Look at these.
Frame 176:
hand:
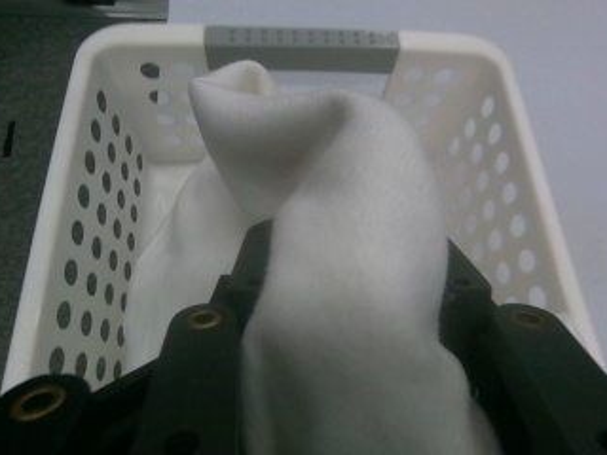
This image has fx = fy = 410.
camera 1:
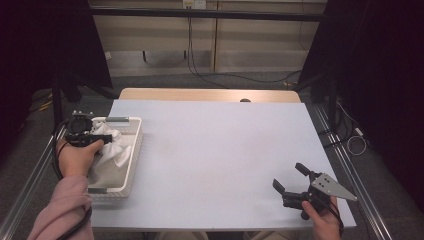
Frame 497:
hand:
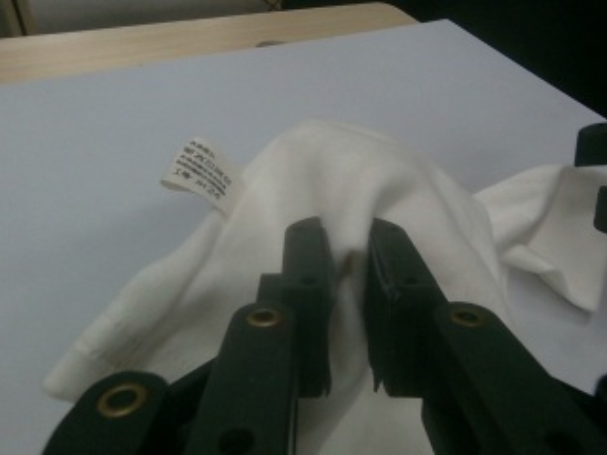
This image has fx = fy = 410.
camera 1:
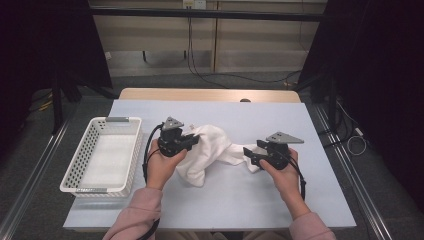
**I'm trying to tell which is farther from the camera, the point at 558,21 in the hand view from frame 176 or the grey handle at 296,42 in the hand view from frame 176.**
Probably the point at 558,21 in the hand view from frame 176.

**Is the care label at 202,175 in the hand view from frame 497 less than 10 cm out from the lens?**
No.

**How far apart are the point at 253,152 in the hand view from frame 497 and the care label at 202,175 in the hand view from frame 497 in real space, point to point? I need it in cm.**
Straight line: 14.8 cm.

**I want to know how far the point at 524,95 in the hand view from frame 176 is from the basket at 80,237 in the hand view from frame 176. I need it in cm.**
27.0 cm

